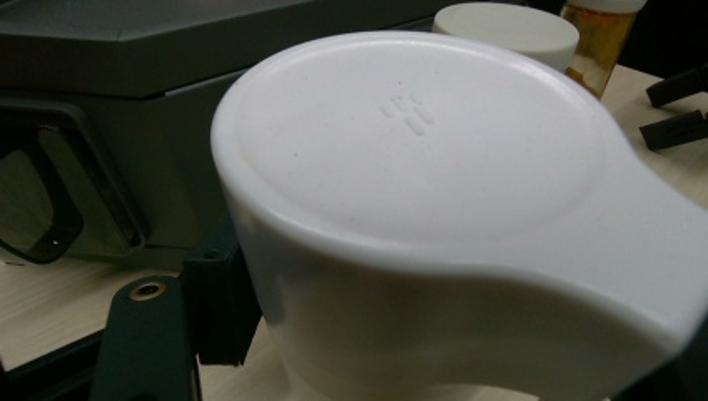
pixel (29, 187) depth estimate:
14.6cm
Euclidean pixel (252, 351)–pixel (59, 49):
13.7cm
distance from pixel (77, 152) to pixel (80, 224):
4.3cm
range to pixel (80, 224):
16.3cm
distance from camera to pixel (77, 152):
13.7cm
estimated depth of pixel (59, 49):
11.6cm
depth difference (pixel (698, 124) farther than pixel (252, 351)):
10.0cm
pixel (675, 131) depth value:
27.4cm
